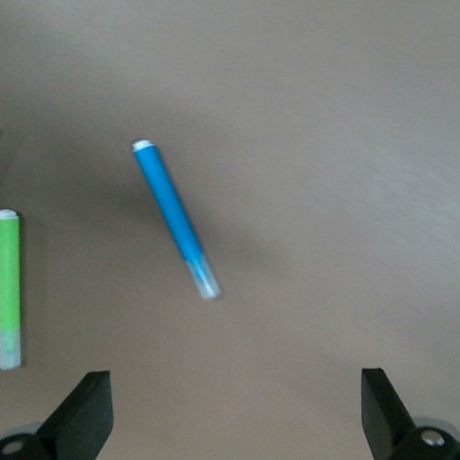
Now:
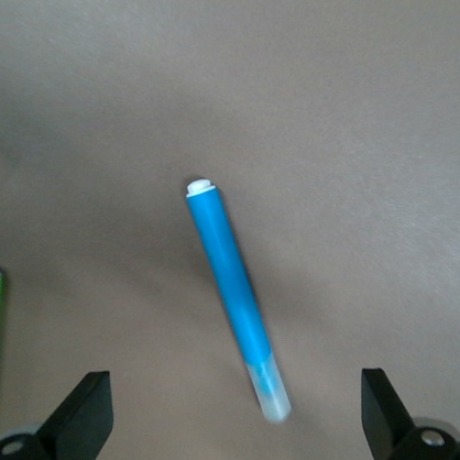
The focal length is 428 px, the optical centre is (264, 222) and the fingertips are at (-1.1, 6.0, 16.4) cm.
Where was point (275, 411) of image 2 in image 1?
[207, 291]
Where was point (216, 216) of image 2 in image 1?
[155, 164]
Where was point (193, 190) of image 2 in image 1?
[137, 147]
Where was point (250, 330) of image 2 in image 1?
[185, 240]
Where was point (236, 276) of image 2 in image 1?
[173, 204]
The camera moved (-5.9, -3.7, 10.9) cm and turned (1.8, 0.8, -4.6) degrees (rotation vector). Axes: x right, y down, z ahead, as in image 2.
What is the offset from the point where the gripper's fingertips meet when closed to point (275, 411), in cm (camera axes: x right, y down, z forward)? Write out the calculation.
Match in image 1: (207, 291)
Lens distortion: small
With the camera's turn undone = (207, 291) rotated by (-1.8, -0.8, 4.6) degrees = (195, 300)
Parallax in y = 300 − 411 = -111 px
Pixels from centre = 300 − 222 = 78 px
Depth = (focal length × move down − pixels from centre × move ahead) ÷ parallax = (428 × (-3.7) − 78 × 10.9) ÷ (-111) = (-1583.6 − 850.2) ÷ (-111) = -2433.8 ÷ (-111) = 21.9 cm
Right of the camera = (x − centre x) × depth ÷ focal length = (275 − 264) × 21.9 ÷ 428 = 0.6 cm
Down from the camera = (y − centre y) × depth ÷ focal length = (411 − 222) × 21.9 ÷ 428 = 9.7 cm
Offset = (right, down, depth) − fingertips = (0.6, 9.7, 21.9) − (-1.1, 6.0, 16.4) = (1.7, 3.7, 5.5) cm
Between the fingers? no
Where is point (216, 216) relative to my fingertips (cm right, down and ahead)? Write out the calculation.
Match in image 1: (155, 164)
Lens distortion: small
With the camera's turn undone = (155, 164) rotated by (-1.8, -0.8, 4.6) degrees = (154, 169)
Parallax in x = 154 − 216 = -62 px
Pixels from centre = 154 − 264 = -110 px
Depth = (focal length × move right − pixels from centre × move ahead) ÷ parallax = (428 × (-5.9) − (-110) × 10.9) ÷ (-62) = (-2525.2 − (-1199)) ÷ (-62) = -1326.2 ÷ (-62) = 21.4 cm
Right of the camera = (x − centre x) × depth ÷ focal length = (216 − 264) × 21.4 ÷ 428 = -2.4 cm
Down from the camera = (y − centre y) × depth ÷ focal length = (216 − 222) × 21.4 ÷ 428 = -0.3 cm
Offset = (right, down, depth) − fingertips = (-2.4, -0.3, 21.4) − (-1.1, 6.0, 16.4) = (-1.3, -6.3, 5.0) cm
Between the fingers? no
